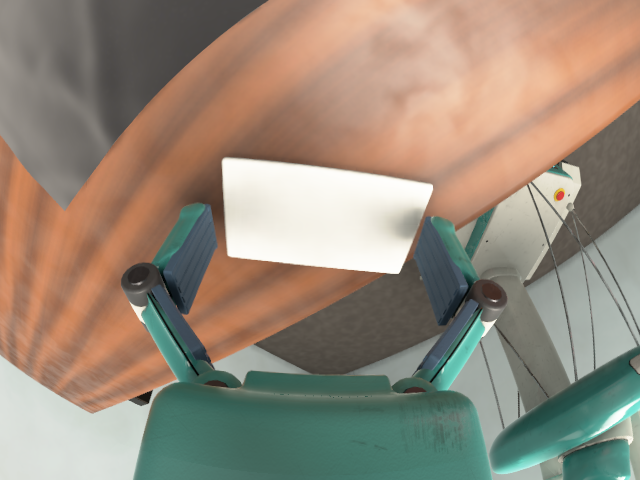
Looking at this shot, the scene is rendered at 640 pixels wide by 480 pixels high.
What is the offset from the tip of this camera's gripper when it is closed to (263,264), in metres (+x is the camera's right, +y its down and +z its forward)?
(-0.032, 0.019, 0.035)

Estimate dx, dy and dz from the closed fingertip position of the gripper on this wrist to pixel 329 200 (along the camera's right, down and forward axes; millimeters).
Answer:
(6, -14, 3)

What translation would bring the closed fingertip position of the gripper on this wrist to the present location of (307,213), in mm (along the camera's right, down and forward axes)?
(-5, -8, 8)

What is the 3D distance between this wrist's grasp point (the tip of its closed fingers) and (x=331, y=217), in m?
0.01

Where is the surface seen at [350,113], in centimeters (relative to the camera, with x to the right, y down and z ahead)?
(1.3, -5.3, 11.7)

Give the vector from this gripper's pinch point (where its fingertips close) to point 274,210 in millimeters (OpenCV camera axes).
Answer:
(-21, -10, 7)

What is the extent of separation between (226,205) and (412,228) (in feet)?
0.31

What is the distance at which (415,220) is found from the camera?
0.15m

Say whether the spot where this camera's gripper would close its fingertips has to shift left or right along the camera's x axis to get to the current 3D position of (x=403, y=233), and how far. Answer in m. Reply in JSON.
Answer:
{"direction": "right", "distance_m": 0.044}

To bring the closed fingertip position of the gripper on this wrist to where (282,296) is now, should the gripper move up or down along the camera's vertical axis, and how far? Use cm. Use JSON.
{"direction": "down", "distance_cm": 4.1}

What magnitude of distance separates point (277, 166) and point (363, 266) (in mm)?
74

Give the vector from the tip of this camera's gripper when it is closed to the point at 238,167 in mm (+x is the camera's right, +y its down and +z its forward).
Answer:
(-36, -28, -8)

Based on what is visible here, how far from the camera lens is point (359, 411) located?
50 mm

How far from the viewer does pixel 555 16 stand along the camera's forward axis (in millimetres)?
78

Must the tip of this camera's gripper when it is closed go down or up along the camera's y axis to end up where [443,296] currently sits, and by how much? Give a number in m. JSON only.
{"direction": "down", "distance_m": 0.027}

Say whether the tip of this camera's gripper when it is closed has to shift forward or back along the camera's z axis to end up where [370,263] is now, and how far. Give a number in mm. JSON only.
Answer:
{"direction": "forward", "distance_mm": 29}

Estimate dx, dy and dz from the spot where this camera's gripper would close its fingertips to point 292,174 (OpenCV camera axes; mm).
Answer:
(-11, -25, -5)

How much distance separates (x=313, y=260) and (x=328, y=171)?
5.4cm

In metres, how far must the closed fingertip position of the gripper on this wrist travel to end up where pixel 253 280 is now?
0.07

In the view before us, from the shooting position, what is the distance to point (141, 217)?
15.0cm
